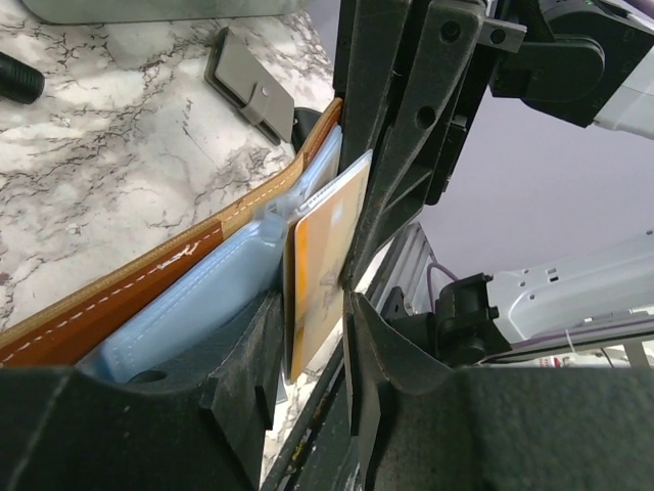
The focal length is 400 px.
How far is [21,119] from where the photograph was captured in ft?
0.725

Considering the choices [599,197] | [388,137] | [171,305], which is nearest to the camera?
[171,305]

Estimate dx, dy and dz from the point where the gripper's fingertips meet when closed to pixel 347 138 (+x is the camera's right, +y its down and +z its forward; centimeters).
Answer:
(1.4, -6.7, 2.3)

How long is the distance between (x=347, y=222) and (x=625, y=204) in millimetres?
642

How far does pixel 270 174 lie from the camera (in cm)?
40.9

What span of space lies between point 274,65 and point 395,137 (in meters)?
0.374

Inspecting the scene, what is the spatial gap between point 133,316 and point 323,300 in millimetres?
87

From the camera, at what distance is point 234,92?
1.219 ft

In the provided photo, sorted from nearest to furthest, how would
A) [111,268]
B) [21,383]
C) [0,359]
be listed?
[21,383] → [0,359] → [111,268]

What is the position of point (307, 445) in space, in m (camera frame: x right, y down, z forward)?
(-0.020, 0.168, 0.344)

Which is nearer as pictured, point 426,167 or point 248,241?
point 248,241

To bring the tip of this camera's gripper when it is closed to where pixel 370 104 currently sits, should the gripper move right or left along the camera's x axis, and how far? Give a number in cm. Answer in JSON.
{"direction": "right", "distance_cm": 2.4}

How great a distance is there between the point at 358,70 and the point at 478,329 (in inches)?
12.86

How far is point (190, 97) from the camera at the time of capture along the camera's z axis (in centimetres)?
34.2

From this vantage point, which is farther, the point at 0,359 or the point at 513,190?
the point at 513,190

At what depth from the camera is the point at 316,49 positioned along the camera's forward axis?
613 millimetres

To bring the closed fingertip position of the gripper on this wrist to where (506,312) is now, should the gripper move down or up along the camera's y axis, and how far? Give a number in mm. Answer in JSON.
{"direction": "down", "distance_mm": 43}

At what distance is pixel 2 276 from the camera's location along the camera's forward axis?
0.192 meters

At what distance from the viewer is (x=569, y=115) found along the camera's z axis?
241mm

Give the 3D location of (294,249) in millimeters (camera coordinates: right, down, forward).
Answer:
(-11, 0, 126)

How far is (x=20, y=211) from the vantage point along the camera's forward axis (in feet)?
0.680

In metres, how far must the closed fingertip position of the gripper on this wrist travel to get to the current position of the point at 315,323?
0.023

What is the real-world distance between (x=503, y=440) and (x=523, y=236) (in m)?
0.743

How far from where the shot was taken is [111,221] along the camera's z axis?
0.816 feet

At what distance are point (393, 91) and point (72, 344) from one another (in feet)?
0.485

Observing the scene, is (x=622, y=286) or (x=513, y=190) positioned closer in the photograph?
(x=622, y=286)

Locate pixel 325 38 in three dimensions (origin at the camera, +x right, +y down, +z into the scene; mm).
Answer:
(-8, -348, 653)
